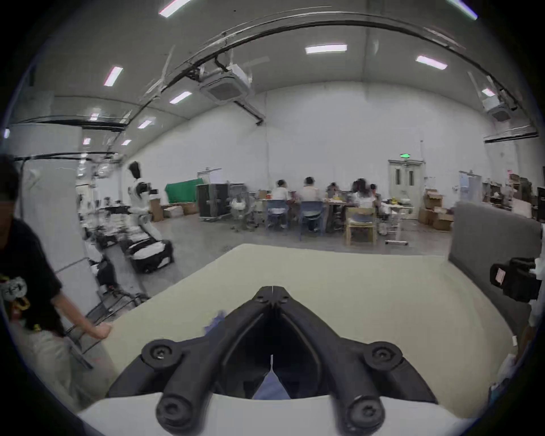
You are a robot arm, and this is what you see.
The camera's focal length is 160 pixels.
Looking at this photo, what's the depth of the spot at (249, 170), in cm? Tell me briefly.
Seen from the camera, the spot at (249, 170) lies at a depth of 671.3 cm.

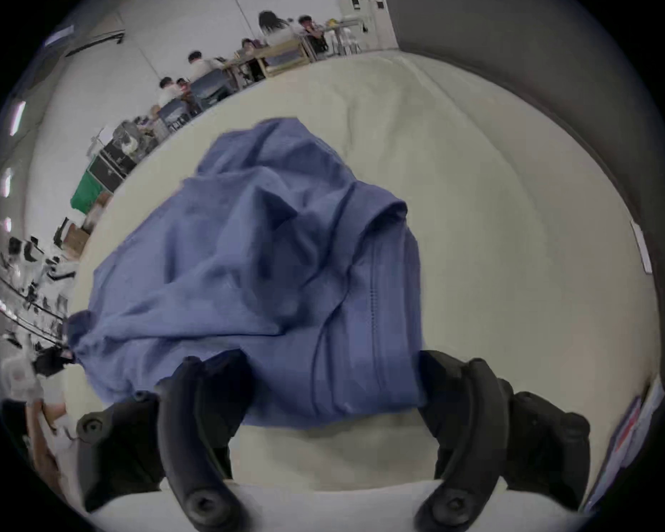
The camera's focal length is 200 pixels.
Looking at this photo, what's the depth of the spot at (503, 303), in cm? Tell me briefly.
Seen from the camera, the spot at (503, 303) lies at a depth of 8.9 cm.

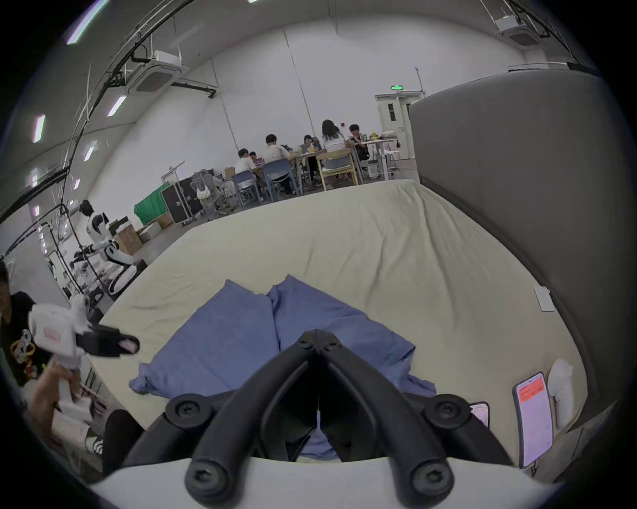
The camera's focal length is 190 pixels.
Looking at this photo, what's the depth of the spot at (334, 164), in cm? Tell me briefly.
Seen from the camera, the spot at (334, 164) lies at a depth of 273.6 cm.

